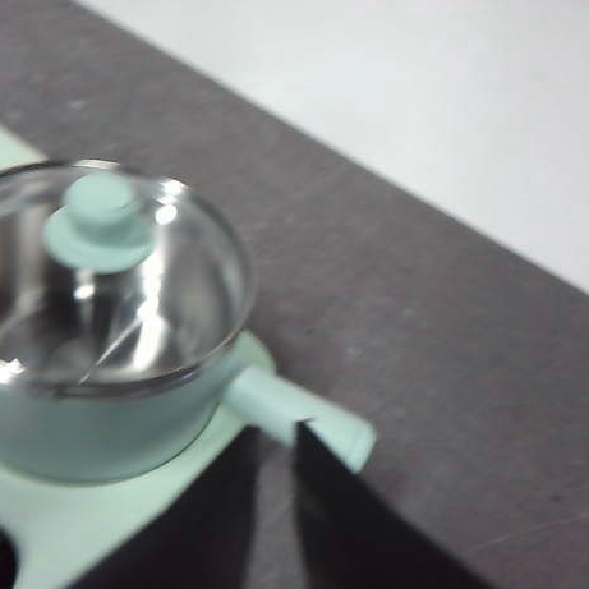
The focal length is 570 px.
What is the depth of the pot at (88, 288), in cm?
32.4
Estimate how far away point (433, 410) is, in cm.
47.1
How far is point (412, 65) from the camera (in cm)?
62.9
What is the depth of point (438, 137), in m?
0.65
